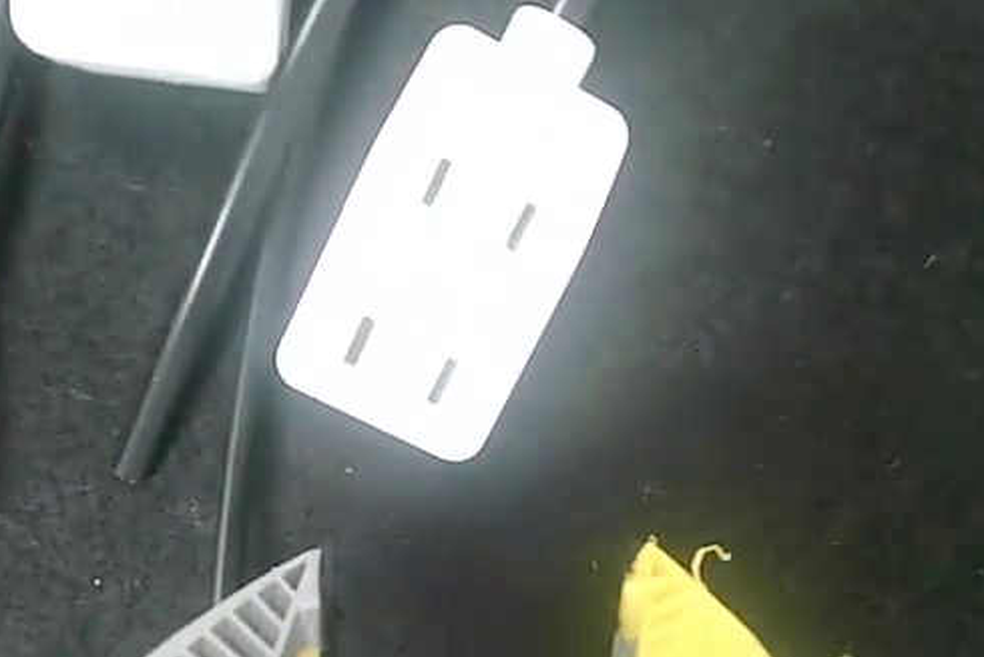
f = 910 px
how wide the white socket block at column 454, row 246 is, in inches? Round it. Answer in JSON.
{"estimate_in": 1}

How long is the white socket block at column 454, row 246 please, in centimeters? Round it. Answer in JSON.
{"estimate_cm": 5}

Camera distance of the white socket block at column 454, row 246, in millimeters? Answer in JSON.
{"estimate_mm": 112}

